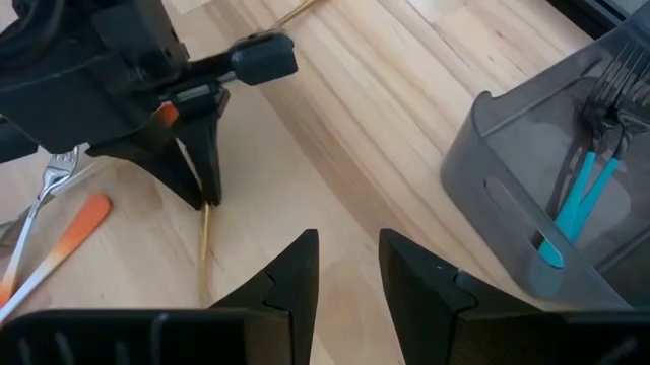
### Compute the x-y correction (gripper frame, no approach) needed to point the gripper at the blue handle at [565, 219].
right: 0.155 m; down: 0.045 m

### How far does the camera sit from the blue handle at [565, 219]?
0.223 m

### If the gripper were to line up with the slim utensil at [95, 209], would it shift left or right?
left

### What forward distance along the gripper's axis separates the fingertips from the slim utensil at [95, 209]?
0.125 m

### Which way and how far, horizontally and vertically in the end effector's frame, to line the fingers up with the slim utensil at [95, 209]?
left: 0.180 m; down: 0.047 m

